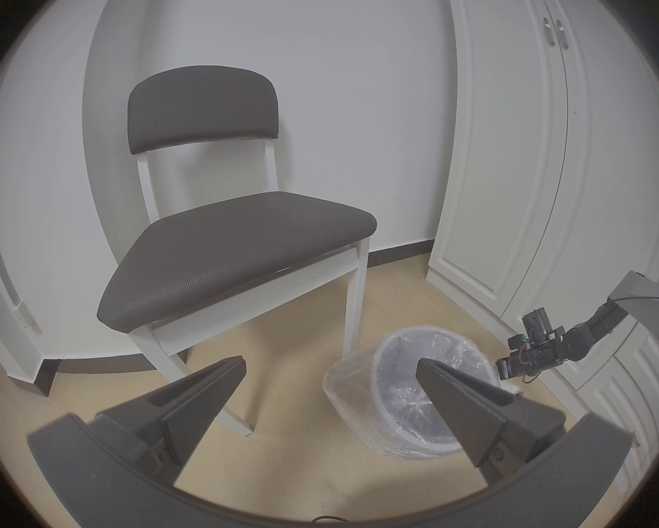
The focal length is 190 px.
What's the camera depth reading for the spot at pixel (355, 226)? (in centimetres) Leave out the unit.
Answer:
26.5
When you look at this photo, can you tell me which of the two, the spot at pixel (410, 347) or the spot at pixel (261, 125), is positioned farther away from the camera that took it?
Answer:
spot at pixel (261, 125)
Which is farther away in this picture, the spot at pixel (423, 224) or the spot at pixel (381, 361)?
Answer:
spot at pixel (423, 224)
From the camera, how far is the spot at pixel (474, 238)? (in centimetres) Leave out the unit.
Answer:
59.3
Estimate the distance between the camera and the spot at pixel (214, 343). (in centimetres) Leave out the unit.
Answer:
56.9
